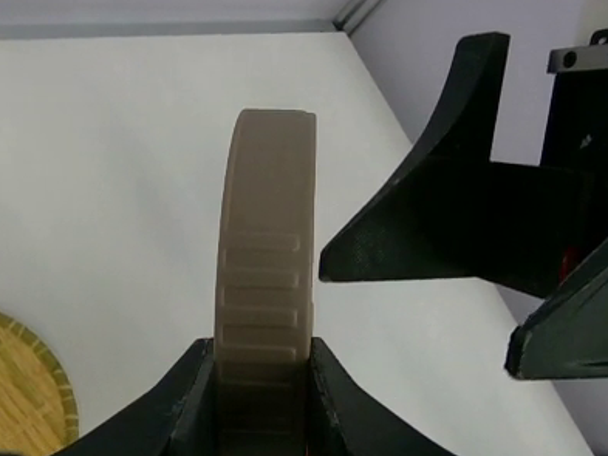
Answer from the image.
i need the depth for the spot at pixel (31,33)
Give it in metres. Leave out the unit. 0.570
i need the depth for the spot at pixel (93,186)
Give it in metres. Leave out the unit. 0.528
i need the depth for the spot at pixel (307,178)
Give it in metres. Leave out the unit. 0.139
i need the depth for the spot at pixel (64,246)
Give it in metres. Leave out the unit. 0.484
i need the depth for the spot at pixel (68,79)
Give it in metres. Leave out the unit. 0.567
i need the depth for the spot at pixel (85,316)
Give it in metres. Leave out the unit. 0.467
